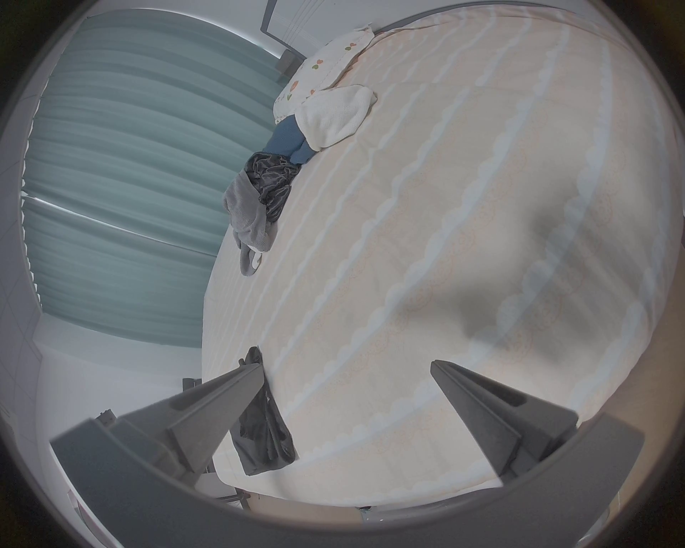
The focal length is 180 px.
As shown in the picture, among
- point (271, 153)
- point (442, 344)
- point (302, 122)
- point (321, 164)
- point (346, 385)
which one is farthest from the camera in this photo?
point (271, 153)

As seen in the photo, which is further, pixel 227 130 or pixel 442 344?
pixel 227 130

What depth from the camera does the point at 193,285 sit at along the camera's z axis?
1601 mm

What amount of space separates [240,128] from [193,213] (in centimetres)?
76.7

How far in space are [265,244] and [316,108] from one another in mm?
287

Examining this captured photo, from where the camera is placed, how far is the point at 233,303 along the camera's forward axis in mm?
558

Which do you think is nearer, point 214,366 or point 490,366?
point 490,366

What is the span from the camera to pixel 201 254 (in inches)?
57.87

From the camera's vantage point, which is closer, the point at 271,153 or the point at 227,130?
the point at 271,153

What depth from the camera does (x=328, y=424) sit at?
177 mm

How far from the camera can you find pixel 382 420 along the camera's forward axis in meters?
0.14

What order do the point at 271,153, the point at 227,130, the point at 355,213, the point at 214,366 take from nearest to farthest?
the point at 355,213 → the point at 271,153 → the point at 214,366 → the point at 227,130

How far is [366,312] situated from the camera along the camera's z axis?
17.9 centimetres

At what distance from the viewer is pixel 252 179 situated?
1.369 feet

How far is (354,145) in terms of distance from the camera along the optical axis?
26.1cm

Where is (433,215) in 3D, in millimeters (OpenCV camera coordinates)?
(80, -52, 148)

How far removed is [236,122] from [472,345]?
167.8 centimetres

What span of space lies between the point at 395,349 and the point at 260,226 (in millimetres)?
363

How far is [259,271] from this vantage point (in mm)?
423

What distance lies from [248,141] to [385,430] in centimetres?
167.8

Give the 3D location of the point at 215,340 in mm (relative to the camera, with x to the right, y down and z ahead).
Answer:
(-562, 294, 700)

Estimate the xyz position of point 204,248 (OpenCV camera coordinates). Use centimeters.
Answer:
(-125.4, -24.2, 145.1)

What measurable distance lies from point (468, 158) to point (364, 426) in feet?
0.87
